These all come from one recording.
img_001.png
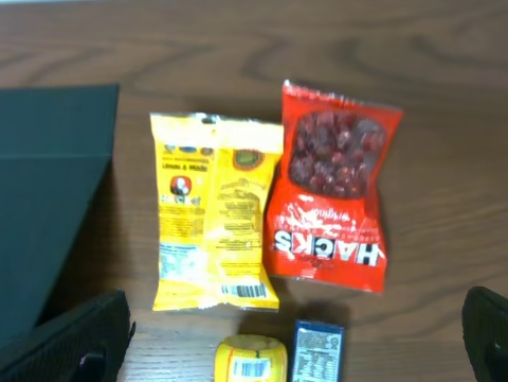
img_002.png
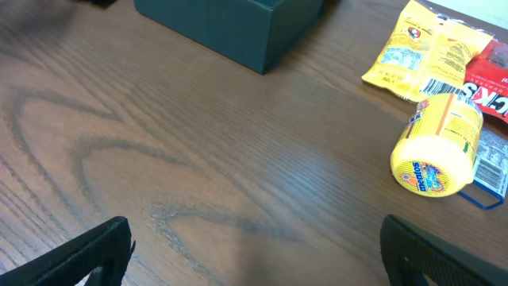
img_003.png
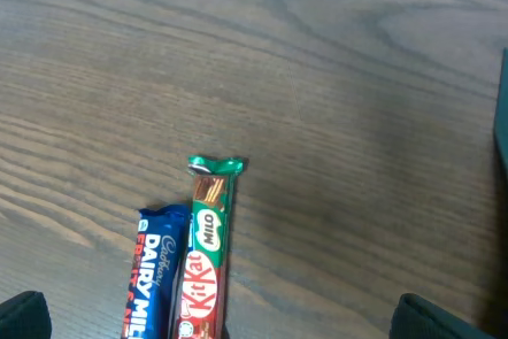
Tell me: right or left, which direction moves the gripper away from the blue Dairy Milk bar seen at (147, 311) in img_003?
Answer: Right
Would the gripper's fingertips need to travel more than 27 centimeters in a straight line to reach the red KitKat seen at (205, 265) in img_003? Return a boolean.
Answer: False
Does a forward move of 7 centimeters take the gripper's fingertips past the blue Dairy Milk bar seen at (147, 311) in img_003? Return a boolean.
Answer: False
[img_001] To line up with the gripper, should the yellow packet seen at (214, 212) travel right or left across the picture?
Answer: Right
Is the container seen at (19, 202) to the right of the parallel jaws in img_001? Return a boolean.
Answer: False
